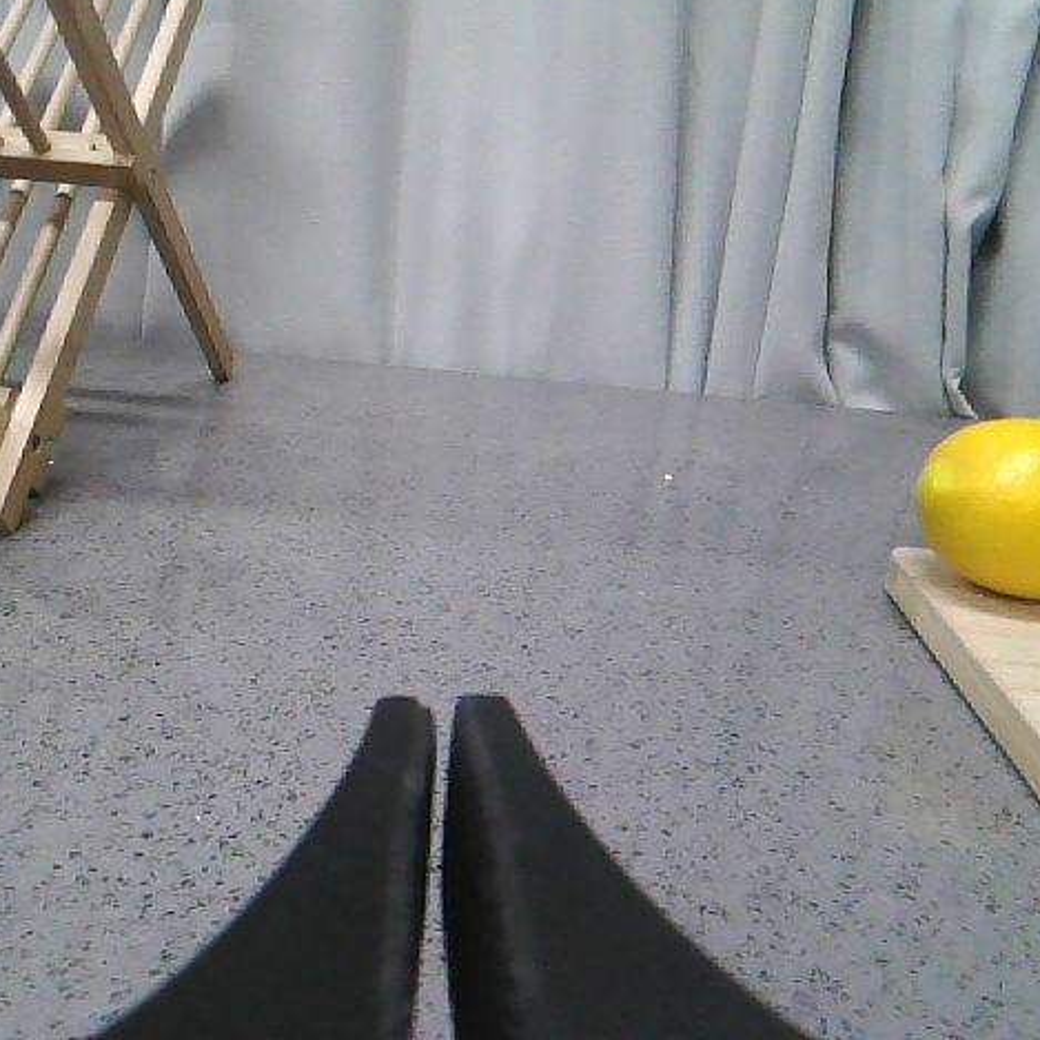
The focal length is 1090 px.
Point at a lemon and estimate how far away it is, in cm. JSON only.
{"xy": [1036, 508], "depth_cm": 36.7}
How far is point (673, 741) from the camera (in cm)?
32.8
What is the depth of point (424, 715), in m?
0.108
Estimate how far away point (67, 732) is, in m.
0.311
